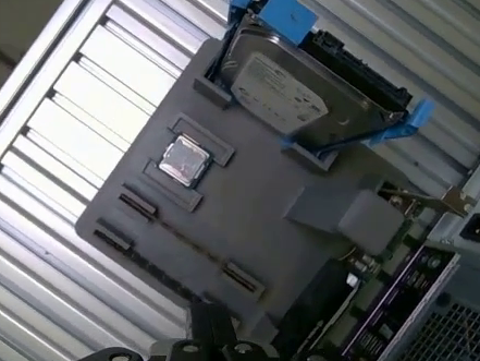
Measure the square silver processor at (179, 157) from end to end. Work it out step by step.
True span: about 3.6 cm
Opposite edges: (166, 148), (202, 173)
Span in pixels = sqrt((202 - 166)^2 + (173 - 148)^2) = 44 px
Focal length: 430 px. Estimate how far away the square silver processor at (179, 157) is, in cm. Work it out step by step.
Distance = focal length * true span / span in pixels = 430 * 3.6 / 44 = 35.2 cm
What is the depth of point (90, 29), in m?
0.373
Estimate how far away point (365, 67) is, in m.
0.221
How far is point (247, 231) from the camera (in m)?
0.368
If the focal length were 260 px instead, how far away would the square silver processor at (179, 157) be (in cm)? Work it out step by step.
Distance = focal length * true span / span in pixels = 260 * 3.6 / 44 = 21.3 cm
